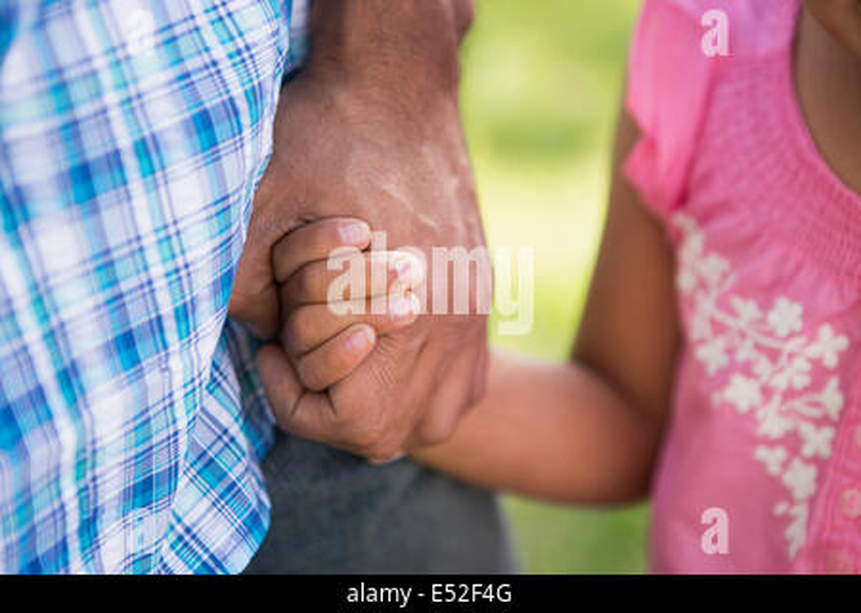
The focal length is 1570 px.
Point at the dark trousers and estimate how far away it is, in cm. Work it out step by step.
Position in the image: (375, 518)
Edge pixels: (272, 502), (507, 537)
Apparent size = √((507 − 272)² + (537 − 502)²) = 238 px
True size ≈ 9.0 cm
Distance from the camera = focal length × true size ÷ apparent size = 1570 × 9.0 ÷ 238 = 59.4 cm
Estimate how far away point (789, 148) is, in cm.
54.9
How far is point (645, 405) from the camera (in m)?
0.648
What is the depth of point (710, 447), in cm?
57.9
